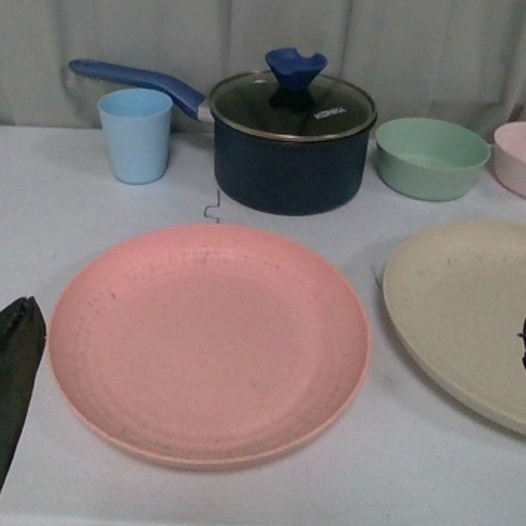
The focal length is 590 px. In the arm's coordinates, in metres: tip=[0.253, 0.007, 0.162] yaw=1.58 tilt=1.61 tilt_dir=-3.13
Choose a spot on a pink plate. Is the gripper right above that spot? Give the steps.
Pink plate: pixel (209, 344)
Where the gripper would land: below the picture
Offset right in the picture ≈ -0.005 m
Offset up in the picture ≈ 0.248 m
Picture right, in the arm's axes = (cos(yaw), sin(yaw)) = (cos(1.58), sin(1.58)) = (-0.009, 1.000)
Picture up, in the arm's axes = (-sin(yaw), cos(yaw)) = (-1.000, -0.009)
Move = offset right × picture right + offset up × picture up = -0.005 × (-0.009, 1.000) + 0.248 × (-1.000, -0.009) = (-0.248, -0.007) m
Target = tip + move = (0.253, 0.007) + (-0.248, -0.007) = (0.005, 0.000) m
Length of the move = √((-0.248)² + (-0.007)²) = 0.248 m
Lined up (within 0.02 m)? 0.248 ≥ 0.02, so no
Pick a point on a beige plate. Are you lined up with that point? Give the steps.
Beige plate: pixel (463, 282)
Where the gripper would land: below the picture
Offset right in the picture ≈ 0.208 m
Offset up in the picture ≈ 0.318 m
Picture right, in the arm's axes = (cos(yaw), sin(yaw)) = (cos(1.58), sin(1.58)) = (-0.009, 1.000)
Picture up, in the arm's axes = (-sin(yaw), cos(yaw)) = (-1.000, -0.009)
Move = offset right × picture right + offset up × picture up = 0.208 × (-0.009, 1.000) + 0.318 × (-1.000, -0.009) = (-0.320, 0.205) m
Target = tip + move = (0.253, 0.007) + (-0.320, 0.205) = (-0.067, 0.212) m
Length of the move = √((-0.320)² + 0.205²) = 0.380 m
Lined up (within 0.02 m)? 0.380 ≥ 0.02, so no
